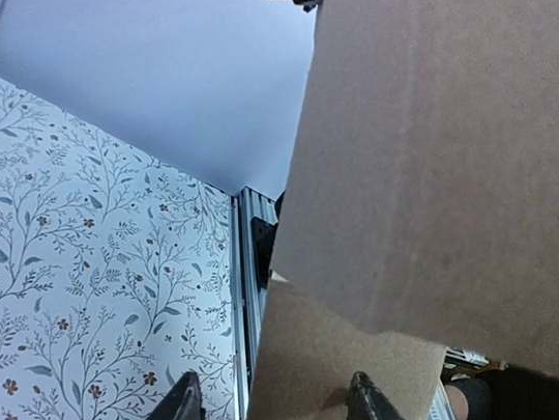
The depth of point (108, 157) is 62 cm.
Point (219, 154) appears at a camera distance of 82 cm.
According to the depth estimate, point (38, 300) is 35 cm from the camera.
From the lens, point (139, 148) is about 77 cm away.
